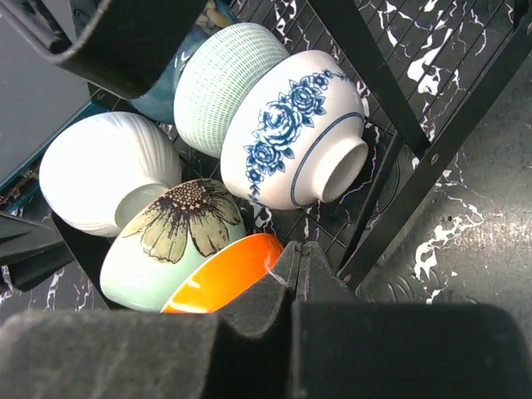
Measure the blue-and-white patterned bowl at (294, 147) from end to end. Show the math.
Real size ~ 10.4 cm
Edges: (274, 208), (328, 54)
Apparent size = sqrt((328 - 274)**2 + (208 - 54)**2) = 163 px
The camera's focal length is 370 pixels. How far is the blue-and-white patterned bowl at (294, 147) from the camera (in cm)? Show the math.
Depth = focal length * real size / apparent size = 370 * 10.4 / 163 = 23.6 cm
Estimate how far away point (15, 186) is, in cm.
50.3
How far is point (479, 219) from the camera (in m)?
0.267
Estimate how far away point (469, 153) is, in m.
0.277
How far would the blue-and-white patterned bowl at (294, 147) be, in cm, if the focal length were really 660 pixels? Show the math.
Depth = focal length * real size / apparent size = 660 * 10.4 / 163 = 42.1 cm
